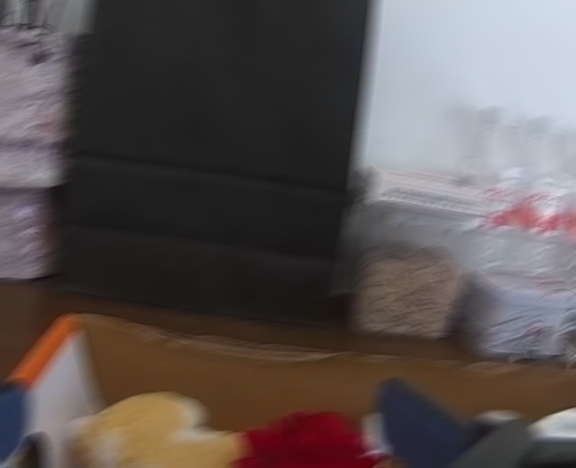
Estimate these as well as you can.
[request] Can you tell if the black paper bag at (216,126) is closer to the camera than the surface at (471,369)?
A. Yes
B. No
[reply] B
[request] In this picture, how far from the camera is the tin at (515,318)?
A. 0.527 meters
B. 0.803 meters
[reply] A
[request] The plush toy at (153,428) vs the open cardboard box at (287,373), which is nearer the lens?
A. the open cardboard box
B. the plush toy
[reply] B
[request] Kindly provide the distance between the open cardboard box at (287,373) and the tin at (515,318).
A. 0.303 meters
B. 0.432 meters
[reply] A
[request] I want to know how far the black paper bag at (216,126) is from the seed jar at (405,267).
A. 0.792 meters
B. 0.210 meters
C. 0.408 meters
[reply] B
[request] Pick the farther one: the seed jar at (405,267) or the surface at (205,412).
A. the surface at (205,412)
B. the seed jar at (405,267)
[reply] B
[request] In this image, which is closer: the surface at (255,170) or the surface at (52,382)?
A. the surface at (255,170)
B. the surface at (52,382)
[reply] B
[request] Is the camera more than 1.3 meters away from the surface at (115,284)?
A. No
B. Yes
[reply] A
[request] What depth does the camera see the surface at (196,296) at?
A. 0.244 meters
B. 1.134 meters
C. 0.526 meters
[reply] C
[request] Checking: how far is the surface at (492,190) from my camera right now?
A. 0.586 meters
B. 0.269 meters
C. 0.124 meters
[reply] A
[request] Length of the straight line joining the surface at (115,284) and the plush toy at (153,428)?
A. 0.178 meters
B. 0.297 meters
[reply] B
